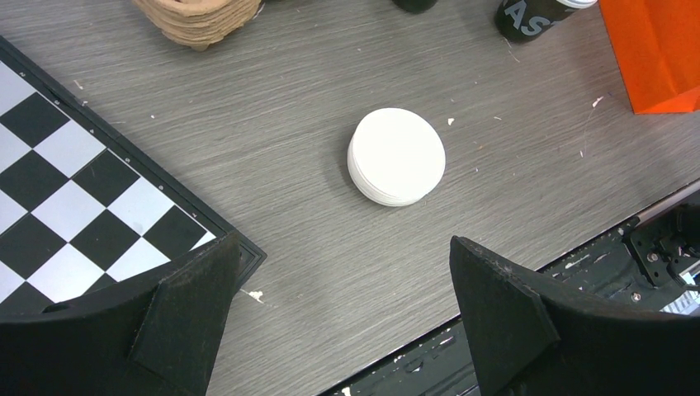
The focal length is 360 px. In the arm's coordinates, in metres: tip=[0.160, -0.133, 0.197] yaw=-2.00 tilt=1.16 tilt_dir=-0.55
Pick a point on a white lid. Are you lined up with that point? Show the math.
White lid: at (397, 144)
Going straight down, the gripper lands at: (293, 272)
Offset right in the image ≈ 0.087 m
Offset up in the image ≈ 0.116 m
Image right, in the arm's axes = (cos(yaw), sin(yaw)) = (cos(-2.00), sin(-2.00)) = (-0.416, -0.909)
Image up, in the arm's axes = (-sin(yaw), cos(yaw)) = (0.909, -0.416)
Move = offset right × image right + offset up × image up = 0.087 × (-0.416, -0.909) + 0.116 × (0.909, -0.416) = (0.069, -0.127) m
Target = tip + move = (0.160, -0.133) + (0.069, -0.127) = (0.229, -0.260) m
Length of the move = √(0.069² + (-0.127)²) = 0.145 m
Lined up (within 0.02 m)? 0.145 ≥ 0.02, so no
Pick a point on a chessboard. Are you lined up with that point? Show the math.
Chessboard: at (103, 219)
Going straight down, the gripper lands at: (293, 272)
Offset right in the image ≈ -0.154 m
Offset up in the image ≈ 0.038 m
Image right, in the arm's axes = (cos(yaw), sin(yaw)) = (cos(-2.00), sin(-2.00)) = (-0.416, -0.909)
Image up, in the arm's axes = (-sin(yaw), cos(yaw)) = (0.909, -0.416)
Move = offset right × image right + offset up × image up = -0.154 × (-0.416, -0.909) + 0.038 × (0.909, -0.416) = (0.099, 0.124) m
Target = tip + move = (0.160, -0.133) + (0.099, 0.124) = (0.259, -0.009) m
Length of the move = √(0.099² + 0.124²) = 0.159 m
Lined up (within 0.02 m)? 0.159 ≥ 0.02, so no
